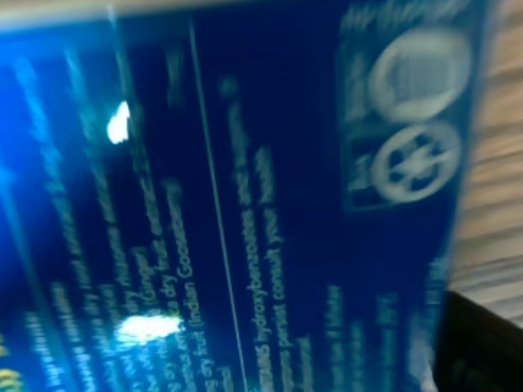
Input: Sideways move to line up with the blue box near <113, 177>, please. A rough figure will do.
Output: 9 mm to the left
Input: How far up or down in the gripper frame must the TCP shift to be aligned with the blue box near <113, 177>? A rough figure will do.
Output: 45 mm up
